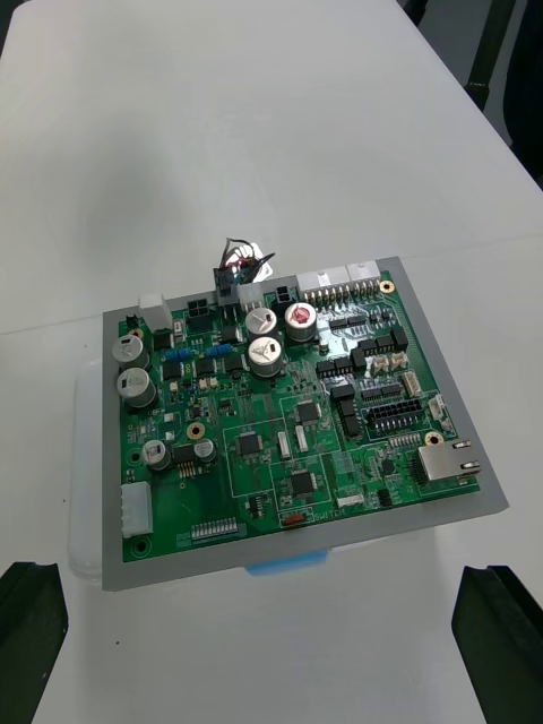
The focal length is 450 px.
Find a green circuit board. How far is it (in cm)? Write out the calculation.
Pixel: (249, 481)
Edges: (120, 440), (434, 380)
Size in the image = √((434 − 120)² + (440 − 380)²) = 320 px
Physical size ≈ 17.2 cm
Depth = focal length × physical size / size in the image = 450 × 17.2 / 320 = 24.2 cm
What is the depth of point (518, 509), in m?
0.33
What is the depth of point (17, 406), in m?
0.41
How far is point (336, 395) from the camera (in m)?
0.23
